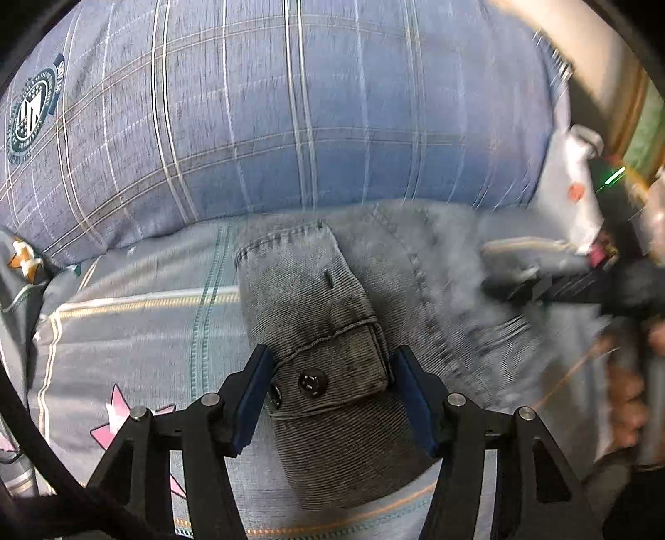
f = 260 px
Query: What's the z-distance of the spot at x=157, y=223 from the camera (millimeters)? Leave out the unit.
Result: 262
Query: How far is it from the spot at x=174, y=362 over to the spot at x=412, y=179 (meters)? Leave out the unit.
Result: 0.352
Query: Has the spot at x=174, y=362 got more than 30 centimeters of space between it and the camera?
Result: Nope.
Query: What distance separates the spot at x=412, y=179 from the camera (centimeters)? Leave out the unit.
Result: 32.2
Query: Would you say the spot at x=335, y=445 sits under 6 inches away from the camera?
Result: Yep.
